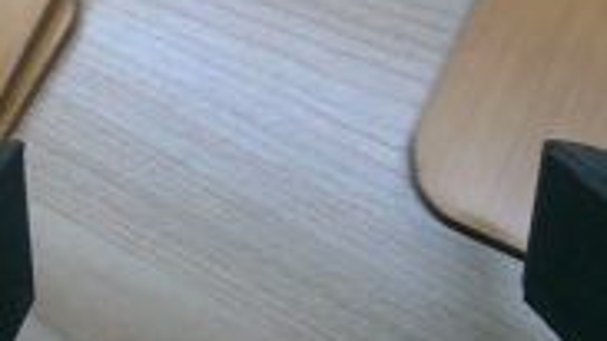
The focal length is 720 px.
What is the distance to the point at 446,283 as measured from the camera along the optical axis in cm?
12.9

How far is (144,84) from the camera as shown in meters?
0.141

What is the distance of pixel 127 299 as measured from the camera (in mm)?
131

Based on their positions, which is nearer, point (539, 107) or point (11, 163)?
point (11, 163)

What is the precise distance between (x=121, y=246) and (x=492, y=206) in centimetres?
6.7

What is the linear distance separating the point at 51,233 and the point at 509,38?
94 mm

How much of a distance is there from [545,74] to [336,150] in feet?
0.132

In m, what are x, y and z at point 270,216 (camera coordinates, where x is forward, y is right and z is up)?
(0.133, -0.006, -0.008)

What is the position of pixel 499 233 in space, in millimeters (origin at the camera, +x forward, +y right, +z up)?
(130, 33, -11)

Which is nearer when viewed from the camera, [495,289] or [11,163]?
[11,163]

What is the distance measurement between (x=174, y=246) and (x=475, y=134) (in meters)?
0.059

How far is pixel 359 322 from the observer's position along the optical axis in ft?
0.420

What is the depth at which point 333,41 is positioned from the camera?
0.140 m

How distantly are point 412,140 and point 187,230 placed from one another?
0.045 m

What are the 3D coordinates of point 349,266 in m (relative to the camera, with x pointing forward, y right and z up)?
(0.130, 0.008, -0.017)

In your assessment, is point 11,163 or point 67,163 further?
point 67,163

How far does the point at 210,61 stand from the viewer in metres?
0.141

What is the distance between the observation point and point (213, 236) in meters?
0.133

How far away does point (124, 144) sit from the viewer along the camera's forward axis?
138 millimetres

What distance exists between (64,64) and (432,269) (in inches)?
3.22

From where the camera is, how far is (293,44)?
141mm
